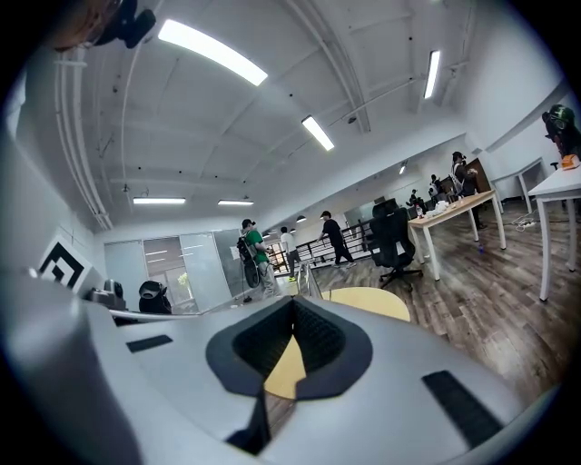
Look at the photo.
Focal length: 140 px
[request] The point at (384, 156) is how far from the table at (369, 301)? In metres, please. No need to be exact.
[reply] 4.2
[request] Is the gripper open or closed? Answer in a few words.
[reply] It looks partly open.
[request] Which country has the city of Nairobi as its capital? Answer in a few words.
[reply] Kenya
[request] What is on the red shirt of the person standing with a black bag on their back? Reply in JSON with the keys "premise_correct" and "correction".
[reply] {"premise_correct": false, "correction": "The person with the black bag on their back is wearing a green shirt, not a red one."}
[request] If you stretched a string from the point at (293, 158) straight to the point at (368, 110), how long would it be? In metres, please. No need to be exact.
[reply] 2.5
[request] Please report the distance between the lens and the point at (169, 226). In metres, please. No need to be exact.
[reply] 3.3
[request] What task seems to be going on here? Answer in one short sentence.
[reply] No clear task is visible; the gripper is empty and faces a room where people are standing or walking.
[request] Looking at this photo, what's the depth of the table at (369, 301)? In metres, please. No need to be exact.
[reply] 0.5
